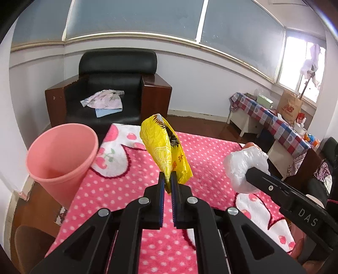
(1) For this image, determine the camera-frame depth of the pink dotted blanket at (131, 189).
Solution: About 0.245 m
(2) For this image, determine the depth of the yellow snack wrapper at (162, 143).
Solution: About 0.131 m
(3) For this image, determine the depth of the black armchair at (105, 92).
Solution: About 0.897 m
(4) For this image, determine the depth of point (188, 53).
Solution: About 1.209 m
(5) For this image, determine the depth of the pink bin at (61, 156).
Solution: About 0.328 m
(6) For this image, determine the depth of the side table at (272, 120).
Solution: About 1.069 m
